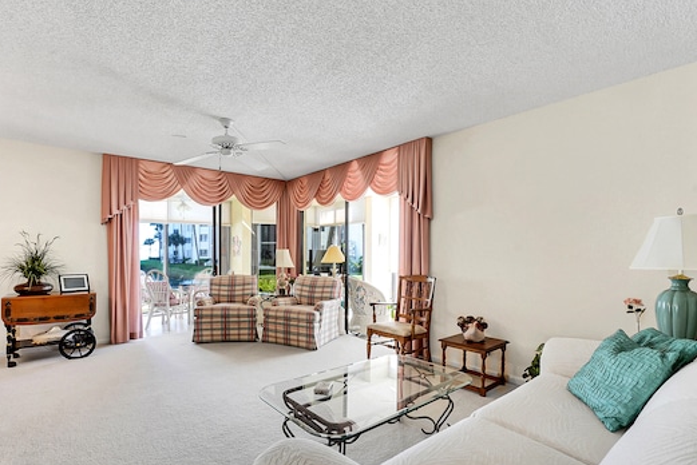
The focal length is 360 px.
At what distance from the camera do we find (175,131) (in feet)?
12.7

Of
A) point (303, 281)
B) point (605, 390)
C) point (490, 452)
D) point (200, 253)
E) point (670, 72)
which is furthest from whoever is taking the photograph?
point (200, 253)

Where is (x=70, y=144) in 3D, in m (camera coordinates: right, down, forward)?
(-3.38, -1.05, 4.32)

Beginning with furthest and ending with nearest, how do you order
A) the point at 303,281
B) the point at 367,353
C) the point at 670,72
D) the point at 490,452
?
the point at 303,281
the point at 367,353
the point at 670,72
the point at 490,452

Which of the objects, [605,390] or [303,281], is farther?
[303,281]

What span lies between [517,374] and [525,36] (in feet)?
9.17

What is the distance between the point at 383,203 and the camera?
587 centimetres

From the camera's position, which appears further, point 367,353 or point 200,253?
point 200,253

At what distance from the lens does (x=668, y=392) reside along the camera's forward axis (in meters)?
1.43

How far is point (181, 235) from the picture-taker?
6.72 metres

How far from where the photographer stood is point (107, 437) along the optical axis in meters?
2.29

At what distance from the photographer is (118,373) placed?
11.6ft

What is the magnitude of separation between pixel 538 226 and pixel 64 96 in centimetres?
422

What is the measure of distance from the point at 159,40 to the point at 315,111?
57.3 inches

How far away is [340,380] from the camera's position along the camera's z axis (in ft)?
8.47

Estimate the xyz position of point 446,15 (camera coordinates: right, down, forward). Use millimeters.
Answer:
(525, -1176, 2071)

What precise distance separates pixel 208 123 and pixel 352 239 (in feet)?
9.56

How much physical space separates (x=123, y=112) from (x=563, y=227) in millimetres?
4071

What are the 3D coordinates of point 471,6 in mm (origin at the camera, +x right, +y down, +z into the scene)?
(638, -1180, 2001)

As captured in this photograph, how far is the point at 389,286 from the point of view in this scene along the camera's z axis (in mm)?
5702

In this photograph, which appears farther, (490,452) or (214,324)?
(214,324)

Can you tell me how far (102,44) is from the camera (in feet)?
7.43

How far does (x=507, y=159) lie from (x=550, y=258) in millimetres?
1009
